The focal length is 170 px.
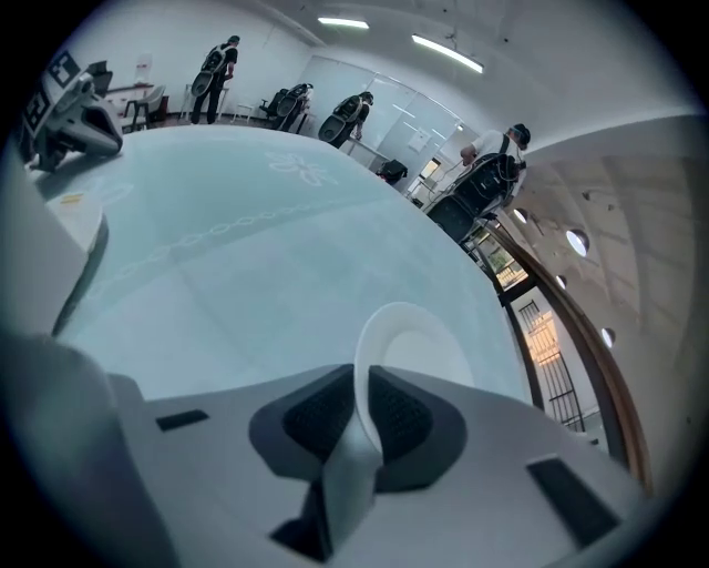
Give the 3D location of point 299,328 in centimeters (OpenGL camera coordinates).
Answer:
(-4.5, -3.6, -11.9)

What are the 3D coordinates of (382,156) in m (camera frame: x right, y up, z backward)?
(0.386, 2.140, -2.468)

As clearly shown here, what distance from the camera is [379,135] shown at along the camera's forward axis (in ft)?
10.00

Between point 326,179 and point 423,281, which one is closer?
point 423,281

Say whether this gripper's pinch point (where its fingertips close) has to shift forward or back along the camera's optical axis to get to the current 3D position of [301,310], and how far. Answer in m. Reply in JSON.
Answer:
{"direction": "forward", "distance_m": 0.022}

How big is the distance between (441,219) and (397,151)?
3.15m

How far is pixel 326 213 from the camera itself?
238 mm

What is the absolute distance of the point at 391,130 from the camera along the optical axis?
2.90 m

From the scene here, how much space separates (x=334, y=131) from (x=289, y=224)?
2.97 meters

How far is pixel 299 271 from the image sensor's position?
0.15 meters

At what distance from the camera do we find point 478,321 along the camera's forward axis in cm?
31.9

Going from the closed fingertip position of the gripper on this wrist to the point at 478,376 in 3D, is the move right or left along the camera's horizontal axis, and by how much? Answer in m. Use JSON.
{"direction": "right", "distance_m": 0.186}

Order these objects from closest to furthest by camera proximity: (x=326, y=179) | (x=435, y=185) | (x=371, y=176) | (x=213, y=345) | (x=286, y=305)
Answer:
(x=213, y=345) < (x=286, y=305) < (x=326, y=179) < (x=371, y=176) < (x=435, y=185)

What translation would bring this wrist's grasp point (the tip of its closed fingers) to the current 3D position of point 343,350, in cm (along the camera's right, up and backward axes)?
(-0.6, -0.2, -2.1)

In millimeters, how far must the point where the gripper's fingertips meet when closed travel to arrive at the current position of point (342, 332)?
33

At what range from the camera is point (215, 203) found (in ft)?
0.45

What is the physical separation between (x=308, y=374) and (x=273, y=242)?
12.5cm

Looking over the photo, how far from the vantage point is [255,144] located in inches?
10.85

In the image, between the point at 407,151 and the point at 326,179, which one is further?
the point at 407,151

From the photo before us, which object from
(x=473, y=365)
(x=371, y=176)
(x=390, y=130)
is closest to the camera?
(x=473, y=365)

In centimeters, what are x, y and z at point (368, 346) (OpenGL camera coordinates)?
(0.7, -5.5, -13.7)

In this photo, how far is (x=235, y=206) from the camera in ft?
0.50

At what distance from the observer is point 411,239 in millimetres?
373

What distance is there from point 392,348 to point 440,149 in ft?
13.72

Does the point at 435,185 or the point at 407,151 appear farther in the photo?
the point at 435,185

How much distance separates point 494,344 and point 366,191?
19.51 inches

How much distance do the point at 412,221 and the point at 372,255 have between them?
32.1 centimetres
